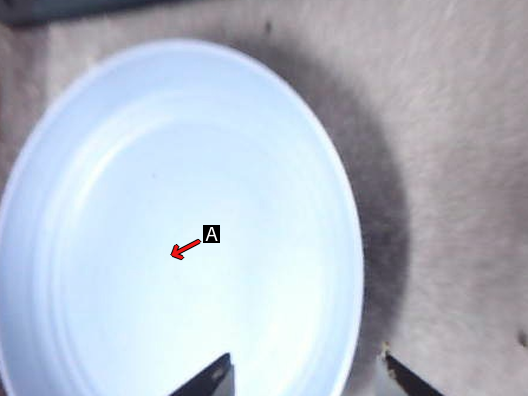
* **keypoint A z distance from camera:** 10 inches
